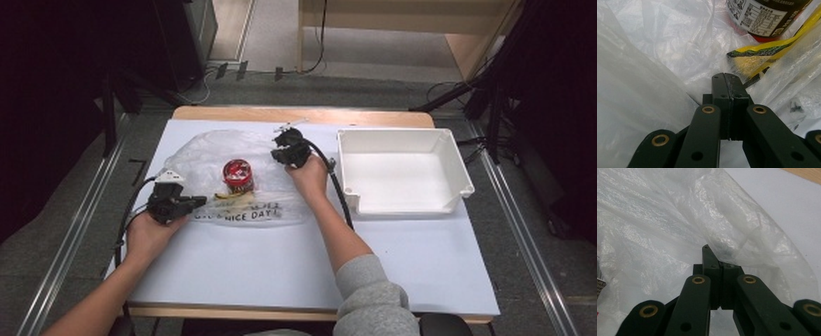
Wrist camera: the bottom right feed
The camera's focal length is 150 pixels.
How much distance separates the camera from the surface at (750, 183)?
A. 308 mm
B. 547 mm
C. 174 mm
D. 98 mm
C
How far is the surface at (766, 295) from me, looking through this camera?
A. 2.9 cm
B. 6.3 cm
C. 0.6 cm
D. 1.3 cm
B
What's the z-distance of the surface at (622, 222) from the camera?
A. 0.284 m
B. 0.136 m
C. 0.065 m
B
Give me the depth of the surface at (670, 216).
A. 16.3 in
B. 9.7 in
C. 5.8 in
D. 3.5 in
C
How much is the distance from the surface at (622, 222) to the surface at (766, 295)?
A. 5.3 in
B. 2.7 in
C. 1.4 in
A
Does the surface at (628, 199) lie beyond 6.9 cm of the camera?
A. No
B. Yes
B
